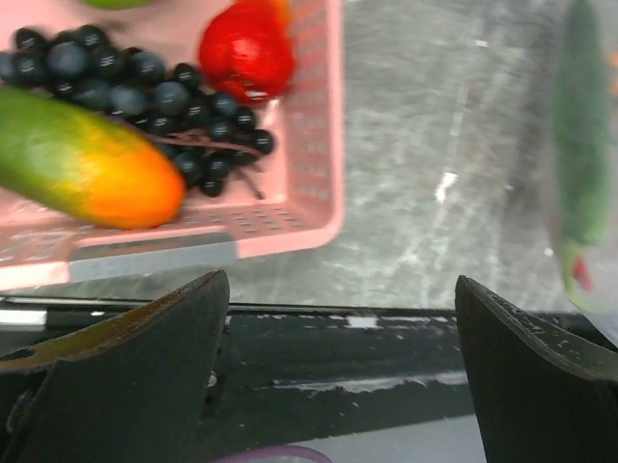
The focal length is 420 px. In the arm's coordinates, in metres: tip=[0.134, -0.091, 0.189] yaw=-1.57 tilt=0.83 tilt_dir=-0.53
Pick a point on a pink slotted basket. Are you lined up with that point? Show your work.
Pink slotted basket: at (23, 246)
Going straight down, the gripper lands at: (256, 229)
Error right in the image: about -0.115 m
Error up in the image: about -0.004 m
Image right, in the arm's axes = (cos(yaw), sin(yaw)) = (cos(-1.57), sin(-1.57)) = (0.001, -1.000)
Image up, in the arm's axes = (-sin(yaw), cos(yaw)) = (1.000, 0.001)
Move = error right * image right + error up * image up = -0.115 * (0.001, -1.000) + (-0.004) * (1.000, 0.001) = (-0.004, 0.115) m
New position = tip + move = (0.134, -0.091) + (-0.004, 0.115) = (0.130, 0.024) m
Length of the move = sqrt((-0.004)^2 + 0.115^2) = 0.115 m
Lined up (within 0.02 m)? 0.115 >= 0.02, so no
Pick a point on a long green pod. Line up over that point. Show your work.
Long green pod: at (580, 98)
Going straight down, the gripper lands at: (256, 229)
Error right in the image: about 0.263 m
Error up in the image: about 0.090 m
Image right, in the arm's axes = (cos(yaw), sin(yaw)) = (cos(-1.57), sin(-1.57)) = (0.001, -1.000)
Image up, in the arm's axes = (-sin(yaw), cos(yaw)) = (1.000, 0.001)
Move = error right * image right + error up * image up = 0.263 * (0.001, -1.000) + 0.090 * (1.000, 0.001) = (0.090, -0.263) m
New position = tip + move = (0.134, -0.091) + (0.090, -0.263) = (0.224, -0.354) m
Length of the move = sqrt(0.090^2 + (-0.263)^2) = 0.278 m
Already lined up (within 0.02 m)? 0.278 >= 0.02, so no
